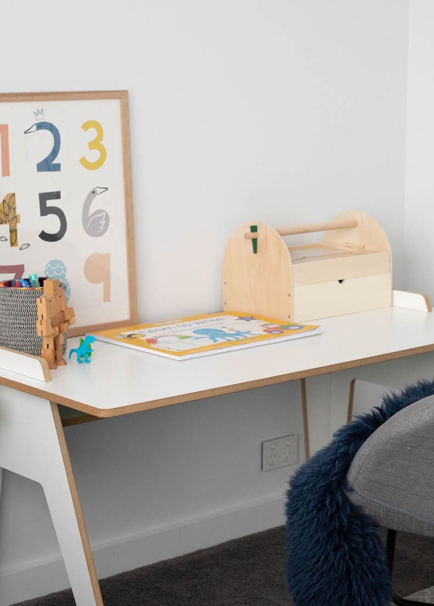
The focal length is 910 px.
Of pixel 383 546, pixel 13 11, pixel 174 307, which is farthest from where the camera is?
pixel 174 307

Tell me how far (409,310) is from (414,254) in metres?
0.44

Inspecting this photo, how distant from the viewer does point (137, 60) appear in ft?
7.19

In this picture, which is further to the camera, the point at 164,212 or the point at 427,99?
the point at 427,99

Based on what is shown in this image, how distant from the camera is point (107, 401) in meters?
1.59

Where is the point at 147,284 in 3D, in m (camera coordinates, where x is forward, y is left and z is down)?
(2.29, 0.17, -0.05)

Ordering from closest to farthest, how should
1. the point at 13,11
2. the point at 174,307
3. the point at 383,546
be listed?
the point at 383,546, the point at 13,11, the point at 174,307

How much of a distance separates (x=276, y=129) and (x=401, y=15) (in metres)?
0.59

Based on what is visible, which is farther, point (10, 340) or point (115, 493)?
point (115, 493)

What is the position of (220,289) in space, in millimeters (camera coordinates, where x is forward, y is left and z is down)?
(2425, -8, -36)

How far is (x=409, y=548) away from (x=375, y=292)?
0.70m

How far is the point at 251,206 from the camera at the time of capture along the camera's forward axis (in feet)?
8.06

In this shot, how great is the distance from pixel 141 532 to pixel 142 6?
1321 mm

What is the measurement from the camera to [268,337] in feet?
6.66

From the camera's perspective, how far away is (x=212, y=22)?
2.30m

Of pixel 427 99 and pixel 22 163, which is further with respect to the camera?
pixel 427 99

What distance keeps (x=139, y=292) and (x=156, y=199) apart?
0.77ft

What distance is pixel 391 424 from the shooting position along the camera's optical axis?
1.58 metres

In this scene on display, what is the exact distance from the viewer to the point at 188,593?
7.27ft

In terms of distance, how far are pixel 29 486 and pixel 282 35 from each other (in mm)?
1344

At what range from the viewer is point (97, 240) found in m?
2.17

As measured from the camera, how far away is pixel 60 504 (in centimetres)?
169

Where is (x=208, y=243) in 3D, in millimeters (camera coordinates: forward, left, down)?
(2383, 22, -156)
